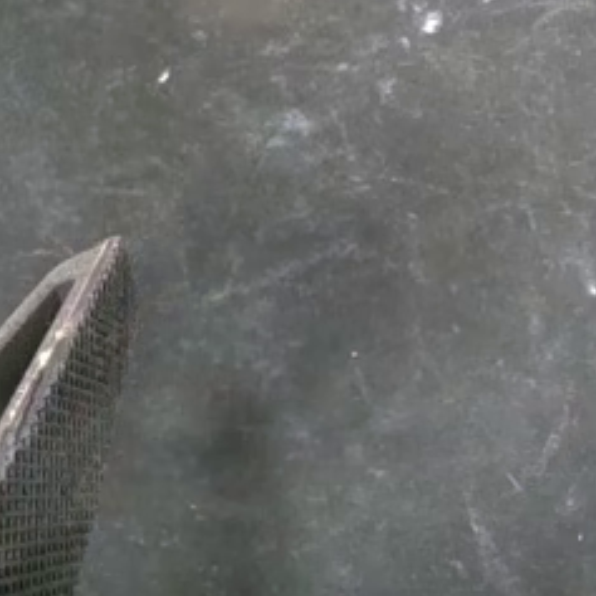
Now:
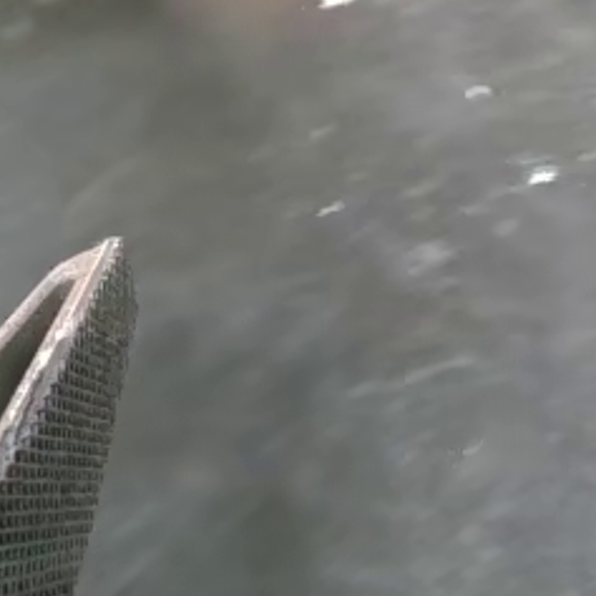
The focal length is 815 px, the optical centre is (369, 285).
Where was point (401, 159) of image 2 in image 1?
[255, 10]
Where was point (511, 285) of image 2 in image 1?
[398, 157]
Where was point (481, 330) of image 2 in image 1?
[362, 213]
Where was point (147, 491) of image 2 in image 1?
out of view
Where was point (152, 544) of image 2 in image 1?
out of view
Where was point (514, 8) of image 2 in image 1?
out of view
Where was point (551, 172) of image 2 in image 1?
[444, 18]
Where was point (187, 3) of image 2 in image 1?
out of view
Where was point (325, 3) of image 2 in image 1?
out of view
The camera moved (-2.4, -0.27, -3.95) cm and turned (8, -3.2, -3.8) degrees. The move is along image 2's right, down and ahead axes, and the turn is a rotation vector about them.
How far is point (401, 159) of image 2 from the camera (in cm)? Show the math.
In image 1: (255, 10)
Lens distortion: small
Corrected for the turn = (255, 10) rotated by (-8, 3.2, 3.8) degrees = (318, 128)
Shift in x = 318 - 401 = -83 px
Pixels from centre = 318 - 369 = -51 px
Depth = (focal length · move right - pixels from centre · move ahead) / shift = (815 · (-2.4) - (-51) · (-3.95)) / (-83) = (-1956 - 201.45) / (-83) = -2157.45 / (-83) = 26.0 cm
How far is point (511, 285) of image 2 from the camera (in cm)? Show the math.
In image 1: (398, 157)
Lens distortion: small
Corrected for the turn = (398, 157) rotated by (-8, 3.2, 3.8) degrees = (448, 275)
Shift in x = 448 - 511 = -63 px
Pixels from centre = 448 - 369 = 79 px
Depth = (focal length · move right - pixels from centre · move ahead) / shift = (815 · (-2.4) - 79 · (-3.95)) / (-63) = (-1956 - (-312.05)) / (-63) = -1643.95 / (-63) = 26.1 cm
